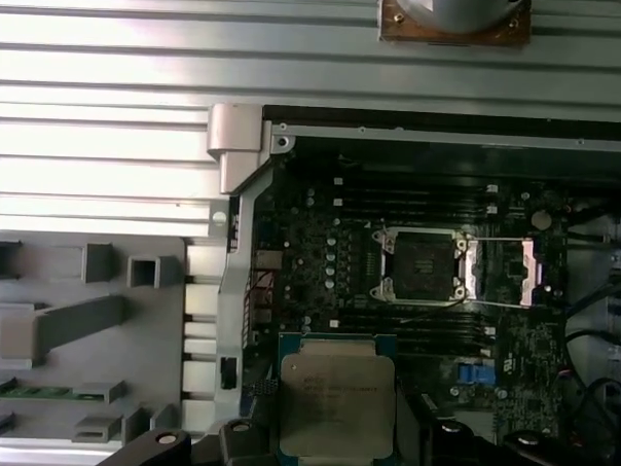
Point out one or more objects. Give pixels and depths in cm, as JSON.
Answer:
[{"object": "green motherboard", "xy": [325, 251], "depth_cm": 39.9}]

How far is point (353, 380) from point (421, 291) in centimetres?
26.3

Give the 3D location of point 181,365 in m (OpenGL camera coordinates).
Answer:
(-0.132, -0.135, -0.415)

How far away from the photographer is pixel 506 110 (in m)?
0.43

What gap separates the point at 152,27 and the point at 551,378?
0.55 metres

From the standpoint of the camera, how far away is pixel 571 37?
0.43 m

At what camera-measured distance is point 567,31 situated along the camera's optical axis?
1.417 feet

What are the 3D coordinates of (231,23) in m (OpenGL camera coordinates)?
(-0.084, 0.225, -0.436)

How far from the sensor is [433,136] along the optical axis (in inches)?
10.00

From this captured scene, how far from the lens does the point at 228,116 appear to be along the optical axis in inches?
10.07

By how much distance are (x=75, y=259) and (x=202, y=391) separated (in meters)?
0.19

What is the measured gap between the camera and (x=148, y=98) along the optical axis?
433mm

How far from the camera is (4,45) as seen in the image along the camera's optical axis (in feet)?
1.44

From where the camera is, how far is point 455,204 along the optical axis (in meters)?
0.40

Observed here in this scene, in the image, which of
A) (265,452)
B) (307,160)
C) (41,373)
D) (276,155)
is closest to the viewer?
(265,452)

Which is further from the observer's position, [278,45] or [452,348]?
[278,45]

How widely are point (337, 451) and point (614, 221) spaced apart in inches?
16.40

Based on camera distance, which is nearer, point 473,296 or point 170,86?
point 473,296
